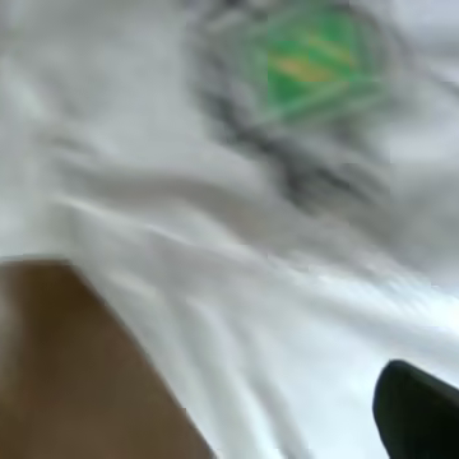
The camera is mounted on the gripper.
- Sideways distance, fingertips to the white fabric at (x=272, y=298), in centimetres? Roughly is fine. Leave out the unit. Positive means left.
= -6
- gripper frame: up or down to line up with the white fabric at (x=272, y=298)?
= down
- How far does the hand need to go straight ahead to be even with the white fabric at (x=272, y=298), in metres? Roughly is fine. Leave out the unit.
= 0.16
